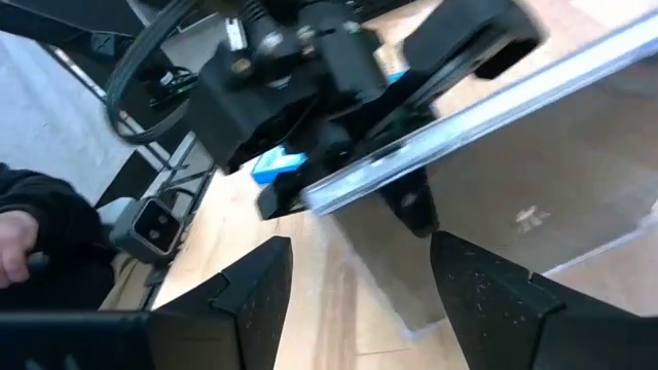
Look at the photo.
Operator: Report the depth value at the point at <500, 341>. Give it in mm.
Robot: About 71 mm from the camera.
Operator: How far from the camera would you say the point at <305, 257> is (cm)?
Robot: Roughly 24.7 cm.
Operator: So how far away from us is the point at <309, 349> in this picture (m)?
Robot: Maybe 0.194 m.
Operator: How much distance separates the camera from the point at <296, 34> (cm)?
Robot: It's 14.9 cm away.
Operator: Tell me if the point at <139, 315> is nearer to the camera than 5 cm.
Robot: yep
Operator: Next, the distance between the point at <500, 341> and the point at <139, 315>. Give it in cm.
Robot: Around 7.0 cm.
